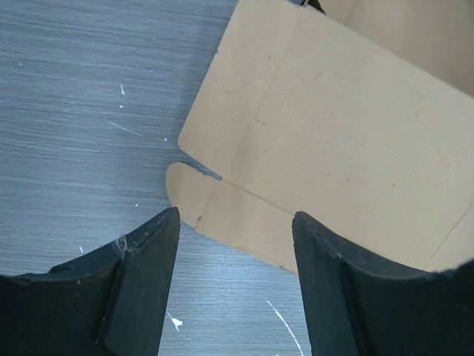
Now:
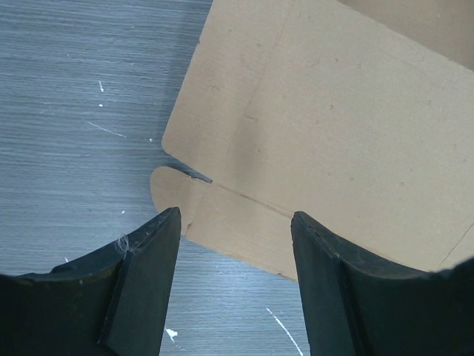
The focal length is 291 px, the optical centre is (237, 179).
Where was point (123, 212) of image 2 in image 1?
[136, 205]
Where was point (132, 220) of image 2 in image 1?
[144, 213]
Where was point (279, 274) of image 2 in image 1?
[280, 266]
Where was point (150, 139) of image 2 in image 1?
[165, 139]
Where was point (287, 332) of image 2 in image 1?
[286, 324]
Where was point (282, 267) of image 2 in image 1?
[283, 260]
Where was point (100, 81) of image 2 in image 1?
[121, 84]
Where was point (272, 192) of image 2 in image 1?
[274, 191]
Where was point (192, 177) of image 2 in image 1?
[204, 174]
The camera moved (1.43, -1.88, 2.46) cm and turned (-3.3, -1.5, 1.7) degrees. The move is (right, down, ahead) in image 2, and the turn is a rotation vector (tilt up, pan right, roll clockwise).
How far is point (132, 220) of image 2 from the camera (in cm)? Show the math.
Match in image 1: (144, 213)
Lens distortion: small
With the camera's turn undone = (144, 213) rotated by (3.3, 1.5, -1.7) degrees = (154, 198)
Disparity in x = 154 - 132 = 22 px
Pixels from centre = 154 - 237 = -83 px
Depth = (focal length * move right - pixels from centre * move ahead) / disparity = (291 * 1.43 - (-83) * 2.46) / 22 = (416.13 - (-204.18)) / 22 = 620.31 / 22 = 28.2 cm
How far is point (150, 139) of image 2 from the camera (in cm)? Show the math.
Match in image 1: (165, 139)
Lens distortion: small
With the camera's turn undone = (165, 139) rotated by (3.3, 1.5, -1.7) degrees = (171, 124)
Disparity in x = 171 - 150 = 21 px
Pixels from centre = 171 - 237 = -66 px
Depth = (focal length * move right - pixels from centre * move ahead) / disparity = (291 * 1.43 - (-66) * 2.46) / 21 = (416.13 - (-162.36)) / 21 = 578.49 / 21 = 27.5 cm
